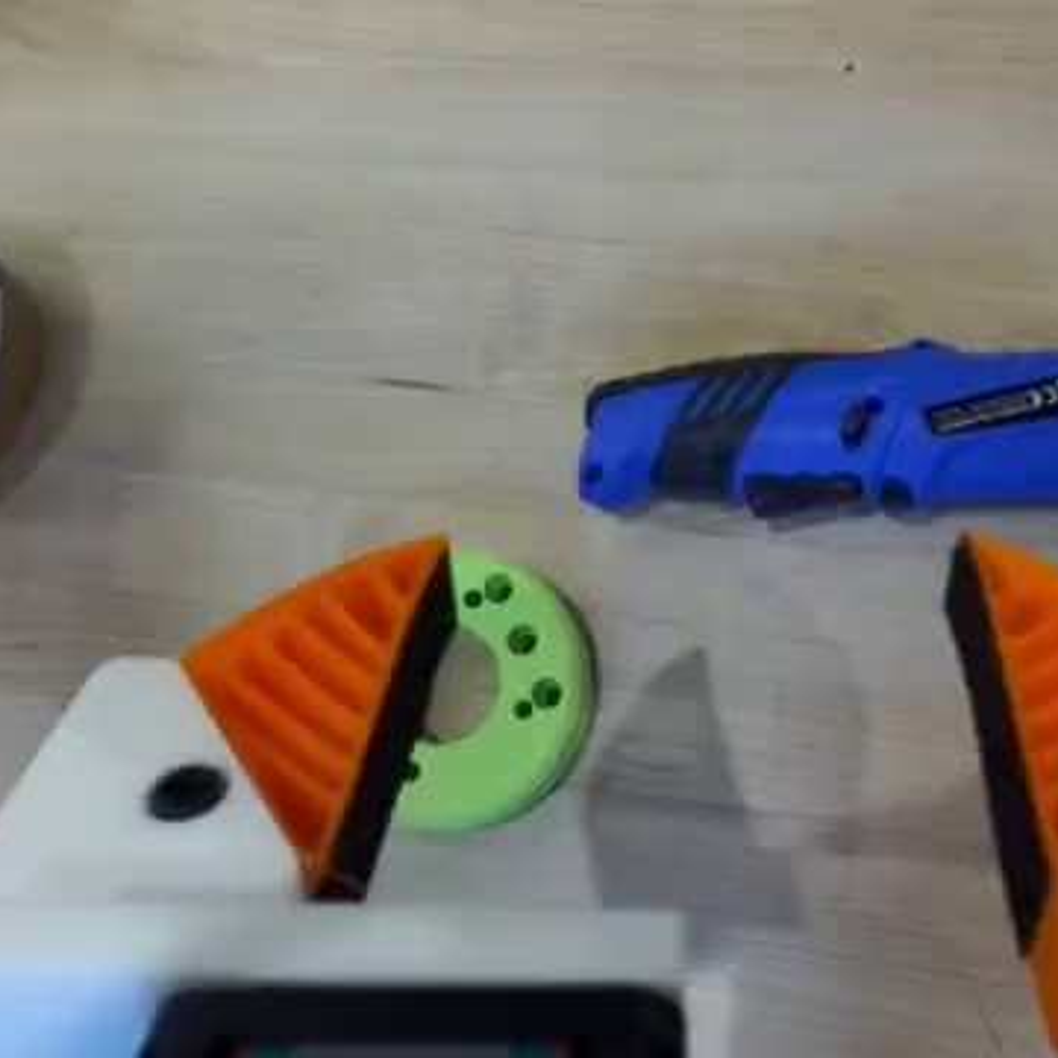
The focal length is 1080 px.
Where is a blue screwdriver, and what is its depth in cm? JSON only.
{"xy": [915, 427], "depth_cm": 31.6}
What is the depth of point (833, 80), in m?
0.407
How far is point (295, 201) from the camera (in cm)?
43.5
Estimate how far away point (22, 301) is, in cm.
42.2
